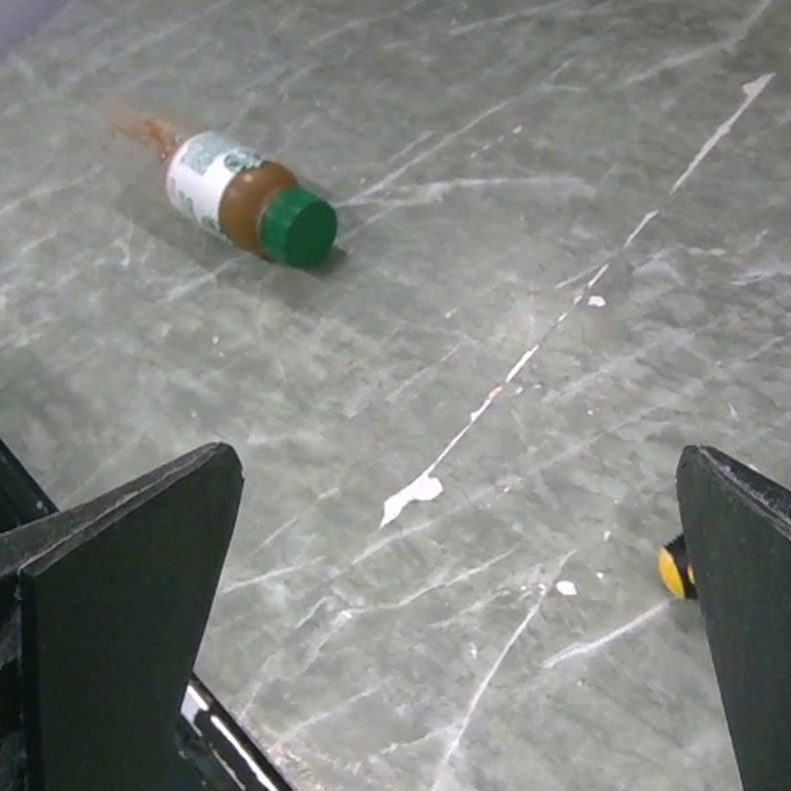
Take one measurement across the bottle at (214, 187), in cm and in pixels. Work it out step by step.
Actual span: about 4.7 cm
Edges: (197, 221), (237, 143)
Span in pixels = sqrt((237 - 197)^2 + (221 - 143)^2) = 88 px
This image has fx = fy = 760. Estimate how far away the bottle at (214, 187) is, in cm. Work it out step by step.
Depth = focal length * actual span / span in pixels = 760 * 4.7 / 88 = 40.6 cm
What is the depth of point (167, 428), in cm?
39.9
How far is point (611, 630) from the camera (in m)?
0.313
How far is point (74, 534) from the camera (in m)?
0.096
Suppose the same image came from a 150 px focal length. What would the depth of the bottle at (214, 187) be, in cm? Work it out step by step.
Depth = focal length * actual span / span in pixels = 150 * 4.7 / 88 = 8.0 cm
